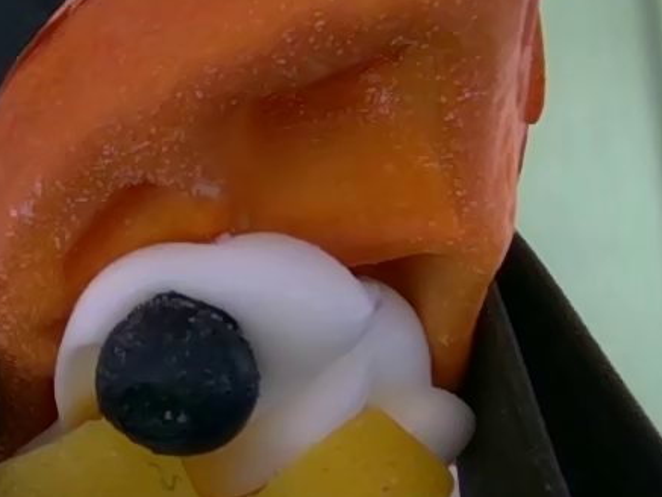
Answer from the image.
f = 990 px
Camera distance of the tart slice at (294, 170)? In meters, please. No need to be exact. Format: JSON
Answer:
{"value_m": 0.10}
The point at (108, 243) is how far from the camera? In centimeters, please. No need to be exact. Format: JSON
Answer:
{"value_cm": 10}
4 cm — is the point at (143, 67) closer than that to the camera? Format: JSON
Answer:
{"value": false}
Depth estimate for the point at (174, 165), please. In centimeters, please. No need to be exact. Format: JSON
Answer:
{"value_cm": 9}
